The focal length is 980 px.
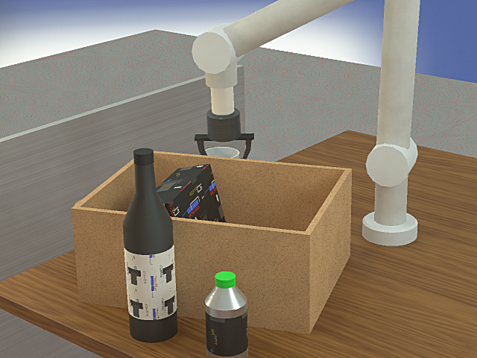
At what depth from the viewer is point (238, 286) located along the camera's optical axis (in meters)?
1.547

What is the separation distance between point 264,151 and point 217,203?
335.3 cm

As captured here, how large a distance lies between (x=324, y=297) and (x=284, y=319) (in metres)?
0.108

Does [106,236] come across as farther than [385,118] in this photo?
No

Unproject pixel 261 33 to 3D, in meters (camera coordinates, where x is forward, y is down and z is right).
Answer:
(1.786, -0.265, 0.043)

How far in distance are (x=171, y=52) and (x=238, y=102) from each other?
464.0 cm

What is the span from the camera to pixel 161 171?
1.855 metres

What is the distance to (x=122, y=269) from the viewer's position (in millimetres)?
1606

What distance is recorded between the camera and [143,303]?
59.08 inches

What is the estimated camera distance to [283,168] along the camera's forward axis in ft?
5.819

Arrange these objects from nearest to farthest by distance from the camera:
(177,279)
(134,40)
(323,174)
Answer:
1. (177,279)
2. (323,174)
3. (134,40)

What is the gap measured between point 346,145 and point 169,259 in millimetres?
992

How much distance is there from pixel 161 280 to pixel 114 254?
0.143 metres

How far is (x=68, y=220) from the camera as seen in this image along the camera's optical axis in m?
2.308

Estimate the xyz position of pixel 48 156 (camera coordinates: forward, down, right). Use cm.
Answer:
(221.7, -5.1, -43.0)

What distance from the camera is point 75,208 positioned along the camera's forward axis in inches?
62.84

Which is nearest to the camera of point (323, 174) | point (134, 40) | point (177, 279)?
point (177, 279)

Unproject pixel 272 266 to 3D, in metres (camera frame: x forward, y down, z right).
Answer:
(1.516, 0.135, 0.052)

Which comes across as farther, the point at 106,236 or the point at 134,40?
the point at 134,40

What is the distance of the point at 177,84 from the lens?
2.514 metres

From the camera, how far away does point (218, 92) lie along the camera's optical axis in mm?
1868

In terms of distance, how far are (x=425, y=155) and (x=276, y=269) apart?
900mm
